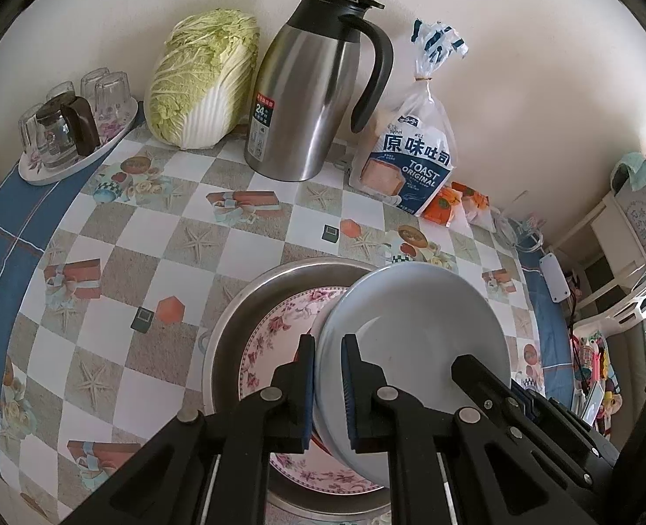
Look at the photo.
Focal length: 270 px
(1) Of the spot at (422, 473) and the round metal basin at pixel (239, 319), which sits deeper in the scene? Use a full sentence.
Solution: Between the spot at (422, 473) and the round metal basin at pixel (239, 319), the object deeper in the scene is the round metal basin at pixel (239, 319).
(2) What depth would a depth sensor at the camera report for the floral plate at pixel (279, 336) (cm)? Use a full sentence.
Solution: From the viewpoint of this photo, the floral plate at pixel (279, 336) is 21.9 cm away.
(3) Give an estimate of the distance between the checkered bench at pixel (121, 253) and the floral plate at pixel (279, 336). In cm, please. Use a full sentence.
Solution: The actual distance between the checkered bench at pixel (121, 253) and the floral plate at pixel (279, 336) is close to 20.6 cm.
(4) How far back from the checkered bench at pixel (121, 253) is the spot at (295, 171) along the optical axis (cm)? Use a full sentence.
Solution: The range offset of the spot at (295, 171) beyond the checkered bench at pixel (121, 253) is 12.3 cm.
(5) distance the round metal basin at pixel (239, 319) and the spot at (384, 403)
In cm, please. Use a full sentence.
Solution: The vector from the round metal basin at pixel (239, 319) to the spot at (384, 403) has a length of 15.5 cm.
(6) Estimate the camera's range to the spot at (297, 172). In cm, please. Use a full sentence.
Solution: The scene depth at the spot at (297, 172) is 36.7 cm.
